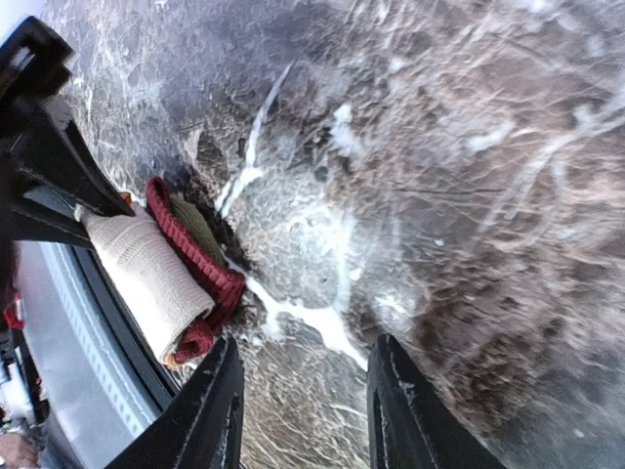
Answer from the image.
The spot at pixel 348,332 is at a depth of 11.6 centimetres.
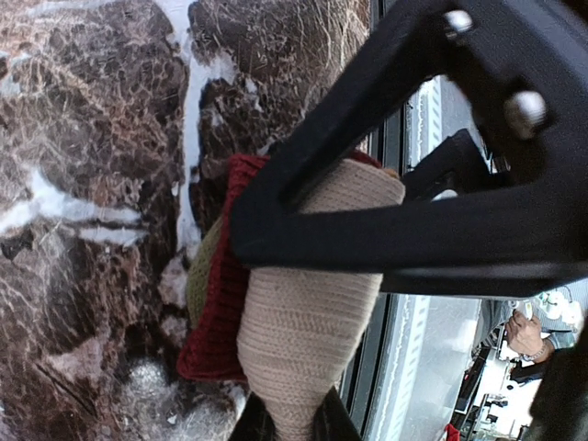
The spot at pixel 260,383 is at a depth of 7.1 centimetres.
